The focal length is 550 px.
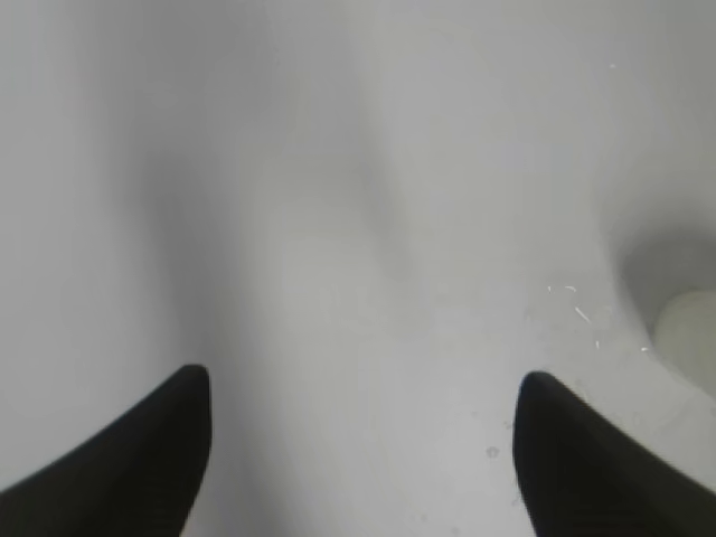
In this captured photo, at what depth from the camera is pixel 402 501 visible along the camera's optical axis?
1.107 feet

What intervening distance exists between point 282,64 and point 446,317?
186 millimetres

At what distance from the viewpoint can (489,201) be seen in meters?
0.339

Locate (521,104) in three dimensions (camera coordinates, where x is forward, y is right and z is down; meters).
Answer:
(0.339, 0.101, -0.089)

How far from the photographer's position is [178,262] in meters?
0.340

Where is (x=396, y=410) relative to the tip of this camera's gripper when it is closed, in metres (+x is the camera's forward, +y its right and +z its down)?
(0.217, 0.021, 0.066)

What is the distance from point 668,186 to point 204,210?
0.284 metres

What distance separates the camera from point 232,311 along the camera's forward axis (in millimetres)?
339

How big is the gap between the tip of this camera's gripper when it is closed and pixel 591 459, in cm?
4.8

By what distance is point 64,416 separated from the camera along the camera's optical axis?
0.339 m

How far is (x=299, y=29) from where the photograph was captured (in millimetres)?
341

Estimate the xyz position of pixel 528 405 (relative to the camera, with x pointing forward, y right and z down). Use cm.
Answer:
(11.1, 3.4, 3.1)

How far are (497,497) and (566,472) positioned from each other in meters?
0.271

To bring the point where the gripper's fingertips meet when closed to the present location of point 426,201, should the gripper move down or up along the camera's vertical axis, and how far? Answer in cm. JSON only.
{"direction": "up", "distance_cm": 6.1}

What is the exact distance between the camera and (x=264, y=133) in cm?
34.0

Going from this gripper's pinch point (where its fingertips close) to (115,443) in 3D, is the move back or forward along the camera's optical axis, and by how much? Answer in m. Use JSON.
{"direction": "back", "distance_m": 0.035}

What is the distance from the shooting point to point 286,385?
13.33 inches

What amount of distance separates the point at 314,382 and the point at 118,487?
26.6cm

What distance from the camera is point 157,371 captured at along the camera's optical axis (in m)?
0.339

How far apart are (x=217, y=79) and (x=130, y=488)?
11.81 inches

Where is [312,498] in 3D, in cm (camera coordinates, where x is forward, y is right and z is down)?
(33.8, -2.8, 15.2)

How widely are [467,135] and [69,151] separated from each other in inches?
9.62
